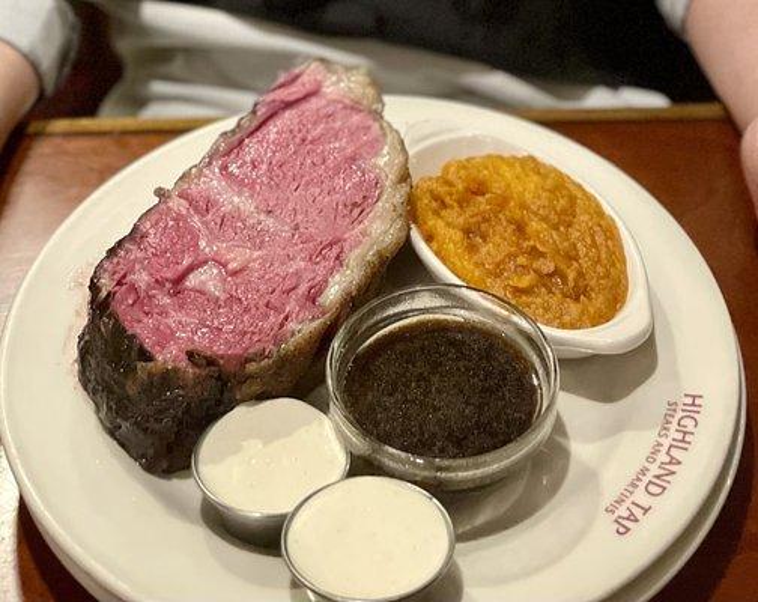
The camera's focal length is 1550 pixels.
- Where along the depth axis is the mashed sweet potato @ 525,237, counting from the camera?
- Around 0.659 meters
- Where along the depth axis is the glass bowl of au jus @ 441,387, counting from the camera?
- Around 0.603 meters
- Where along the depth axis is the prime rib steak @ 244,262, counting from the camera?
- Around 0.627 meters
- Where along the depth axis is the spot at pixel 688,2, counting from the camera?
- Around 0.772 meters
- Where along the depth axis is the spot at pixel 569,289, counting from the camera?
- Around 0.645 meters
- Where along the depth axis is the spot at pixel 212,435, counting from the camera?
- Around 0.593 meters
